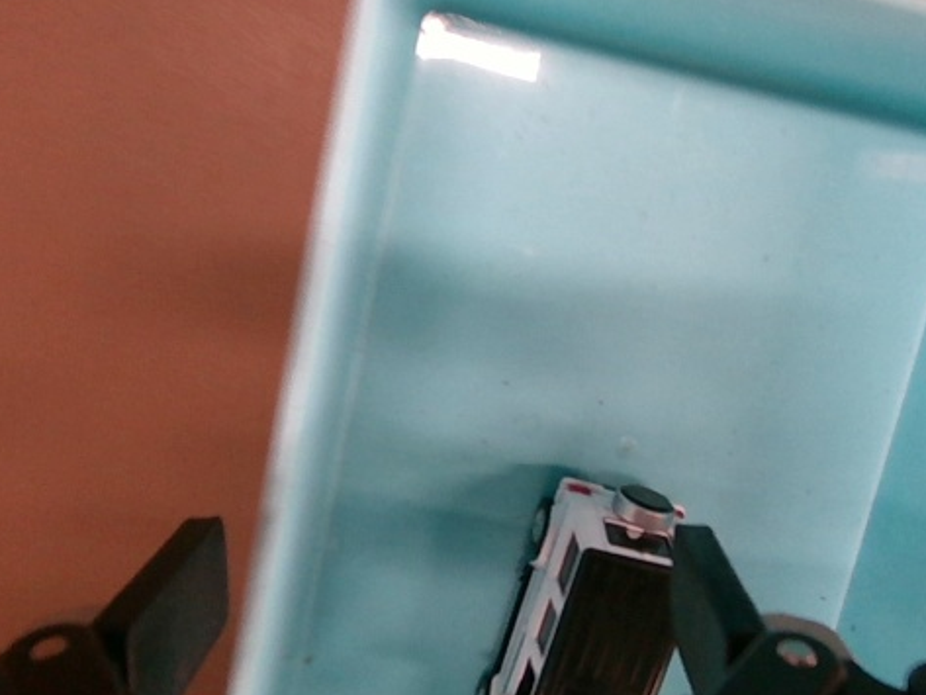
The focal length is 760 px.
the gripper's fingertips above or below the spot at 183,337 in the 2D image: below
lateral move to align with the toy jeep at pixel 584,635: 4 cm right
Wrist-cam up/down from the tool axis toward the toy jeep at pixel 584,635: down
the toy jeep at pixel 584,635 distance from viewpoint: 25 cm
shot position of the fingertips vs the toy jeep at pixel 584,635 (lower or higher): higher
